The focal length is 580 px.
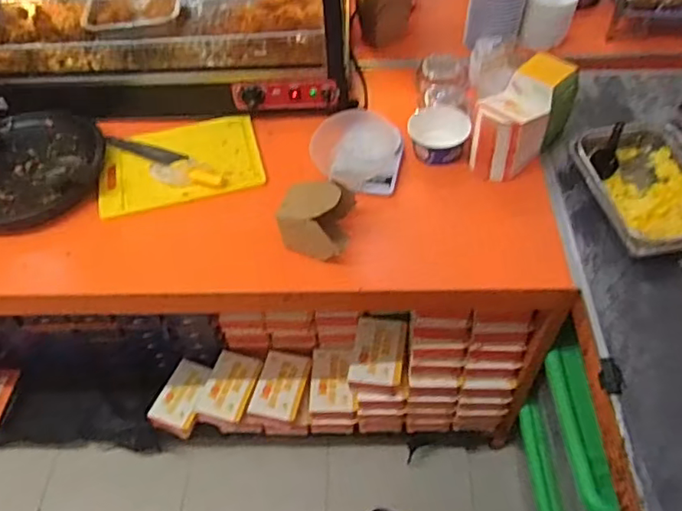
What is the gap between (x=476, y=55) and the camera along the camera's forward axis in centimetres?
132.7

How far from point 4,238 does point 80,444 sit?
76.5cm

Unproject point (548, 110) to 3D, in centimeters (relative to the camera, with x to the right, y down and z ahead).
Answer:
(41.1, -28.7, 114.1)

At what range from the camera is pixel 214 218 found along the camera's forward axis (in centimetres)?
121.6

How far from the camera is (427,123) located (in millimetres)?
1222

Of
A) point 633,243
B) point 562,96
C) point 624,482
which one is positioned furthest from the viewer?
point 562,96

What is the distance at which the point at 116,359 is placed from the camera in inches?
60.88

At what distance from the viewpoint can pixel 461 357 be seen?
129.6cm

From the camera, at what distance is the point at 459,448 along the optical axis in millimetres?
1645

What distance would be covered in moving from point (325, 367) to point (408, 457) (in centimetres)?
39.7

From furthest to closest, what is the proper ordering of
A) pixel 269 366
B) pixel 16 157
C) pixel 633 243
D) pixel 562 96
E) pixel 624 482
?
pixel 269 366 > pixel 16 157 > pixel 562 96 > pixel 633 243 > pixel 624 482

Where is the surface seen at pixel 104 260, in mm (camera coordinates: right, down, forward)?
(-484, 10, 1179)

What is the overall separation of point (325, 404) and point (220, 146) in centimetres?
68.4

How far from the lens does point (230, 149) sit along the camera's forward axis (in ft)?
4.246

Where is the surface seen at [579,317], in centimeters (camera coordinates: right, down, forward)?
(42.8, 11.1, 103.5)

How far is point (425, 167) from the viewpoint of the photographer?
124.3 cm

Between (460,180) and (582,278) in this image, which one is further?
(460,180)

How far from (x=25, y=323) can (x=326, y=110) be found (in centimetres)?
96.0

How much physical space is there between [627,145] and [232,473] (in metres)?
1.324

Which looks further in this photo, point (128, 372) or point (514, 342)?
point (128, 372)

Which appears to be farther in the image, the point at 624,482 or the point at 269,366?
the point at 269,366

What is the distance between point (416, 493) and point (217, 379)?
646 mm

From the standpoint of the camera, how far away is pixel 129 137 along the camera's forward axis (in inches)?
53.40
